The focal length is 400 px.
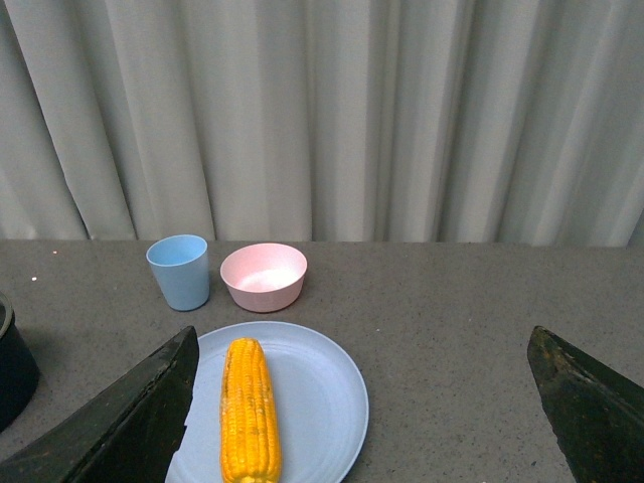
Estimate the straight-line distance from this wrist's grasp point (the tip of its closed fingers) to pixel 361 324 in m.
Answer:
0.428

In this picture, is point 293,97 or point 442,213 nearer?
point 293,97

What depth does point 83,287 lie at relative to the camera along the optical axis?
597 mm

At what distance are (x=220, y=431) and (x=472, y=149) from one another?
1.796 ft

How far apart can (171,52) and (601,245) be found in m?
0.764

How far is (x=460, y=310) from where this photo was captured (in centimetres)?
54.1

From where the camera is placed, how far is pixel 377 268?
0.637m

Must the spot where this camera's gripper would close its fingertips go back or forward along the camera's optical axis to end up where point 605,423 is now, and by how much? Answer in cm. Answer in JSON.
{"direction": "back", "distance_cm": 2.5}

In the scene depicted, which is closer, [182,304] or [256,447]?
[256,447]

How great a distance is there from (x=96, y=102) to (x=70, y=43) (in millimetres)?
82

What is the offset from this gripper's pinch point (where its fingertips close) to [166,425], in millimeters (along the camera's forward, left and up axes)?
(-18, 40, -15)

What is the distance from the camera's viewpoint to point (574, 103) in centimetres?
58.1

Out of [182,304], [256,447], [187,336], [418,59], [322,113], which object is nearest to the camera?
[187,336]

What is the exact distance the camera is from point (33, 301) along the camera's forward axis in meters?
0.571

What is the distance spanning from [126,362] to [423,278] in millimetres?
419

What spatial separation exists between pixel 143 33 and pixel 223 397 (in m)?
0.475

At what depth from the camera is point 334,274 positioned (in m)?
0.623

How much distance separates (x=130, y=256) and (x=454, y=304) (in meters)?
0.522

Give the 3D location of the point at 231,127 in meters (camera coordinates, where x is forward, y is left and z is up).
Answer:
(0.615, 0.139, 0.183)

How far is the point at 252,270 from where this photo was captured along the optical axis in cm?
60.5

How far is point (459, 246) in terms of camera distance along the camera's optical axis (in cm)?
69.7

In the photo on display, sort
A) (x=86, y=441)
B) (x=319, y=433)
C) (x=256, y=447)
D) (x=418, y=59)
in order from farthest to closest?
(x=418, y=59), (x=319, y=433), (x=256, y=447), (x=86, y=441)

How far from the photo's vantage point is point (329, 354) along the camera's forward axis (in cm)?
44.8

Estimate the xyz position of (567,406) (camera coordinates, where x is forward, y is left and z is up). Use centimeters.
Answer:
(8.5, -5.2, -3.4)

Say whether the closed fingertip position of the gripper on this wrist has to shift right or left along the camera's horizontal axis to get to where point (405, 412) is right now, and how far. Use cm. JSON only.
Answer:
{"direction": "right", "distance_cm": 7.6}

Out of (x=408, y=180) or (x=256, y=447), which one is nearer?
(x=256, y=447)

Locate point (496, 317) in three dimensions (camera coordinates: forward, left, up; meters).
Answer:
(0.529, -0.231, -0.094)
